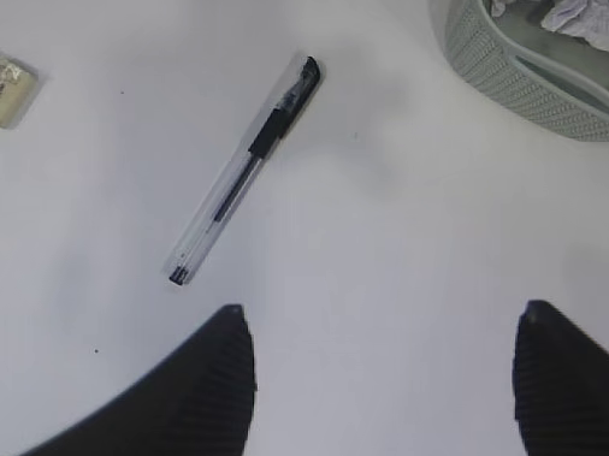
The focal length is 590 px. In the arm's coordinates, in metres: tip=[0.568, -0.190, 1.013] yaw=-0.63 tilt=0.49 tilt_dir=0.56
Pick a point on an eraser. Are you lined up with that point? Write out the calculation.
Eraser: pixel (13, 90)
Where the gripper would land: (297, 251)
Error right in the image ≈ -0.145 m
Error up in the image ≈ 0.086 m
Image right, in the arm's axes = (cos(yaw), sin(yaw)) = (cos(-0.63), sin(-0.63)) = (0.808, -0.589)
Image up, in the arm's axes = (-sin(yaw), cos(yaw)) = (0.589, 0.808)
Move = error right × image right + error up × image up = -0.145 × (0.808, -0.589) + 0.086 × (0.589, 0.808) = (-0.067, 0.155) m
Goal = tip + move = (0.568, -0.190) + (-0.067, 0.155) = (0.501, -0.035) m
Distance to move = √((-0.067)² + 0.155²) = 0.169 m
Lined up (within 0.02 m)? 0.169 ≥ 0.02, so no
